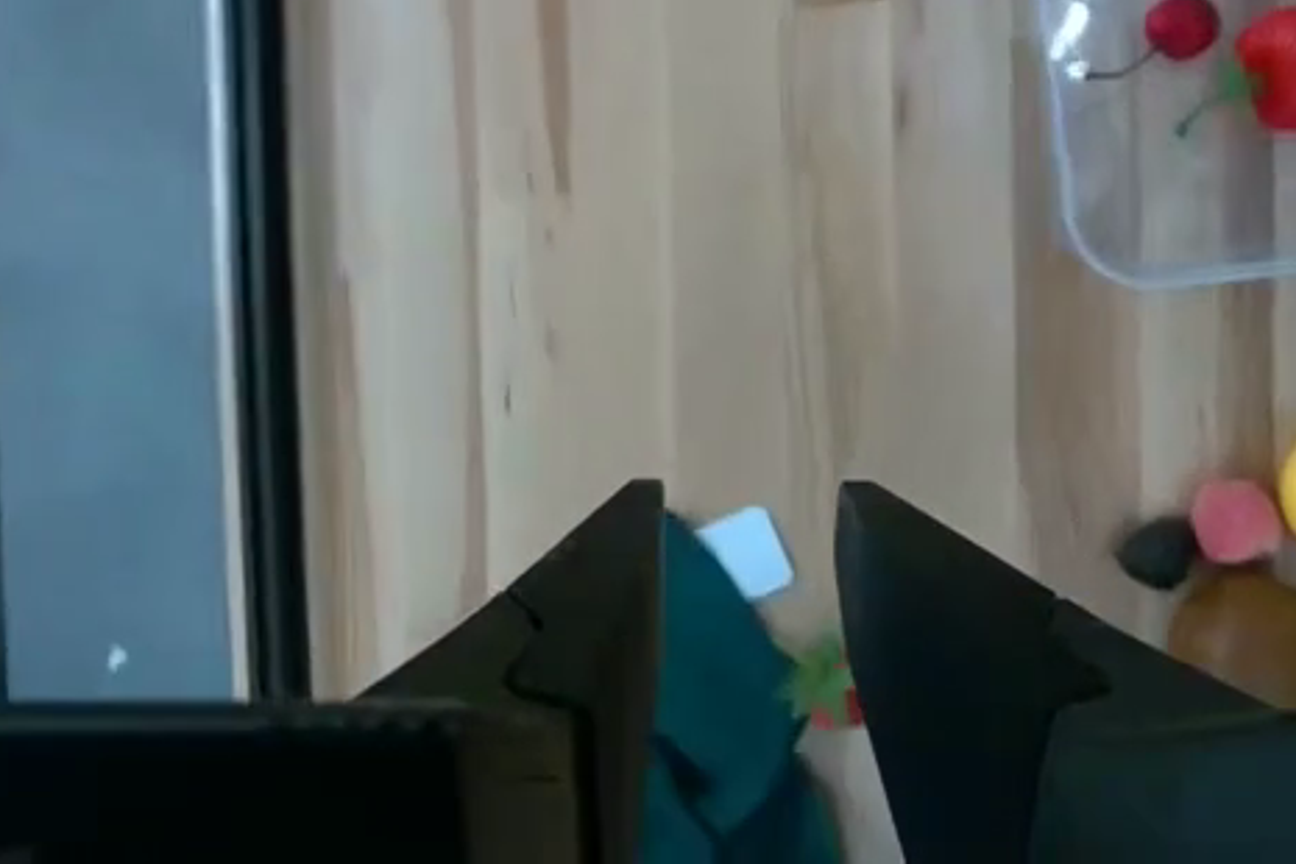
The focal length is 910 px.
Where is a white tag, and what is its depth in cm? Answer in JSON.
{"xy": [742, 542], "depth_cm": 37.5}
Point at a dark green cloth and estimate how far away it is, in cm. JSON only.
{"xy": [737, 806], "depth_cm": 37.2}
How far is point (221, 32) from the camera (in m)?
0.41
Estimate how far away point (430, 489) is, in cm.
41.0
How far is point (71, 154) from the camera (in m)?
1.38
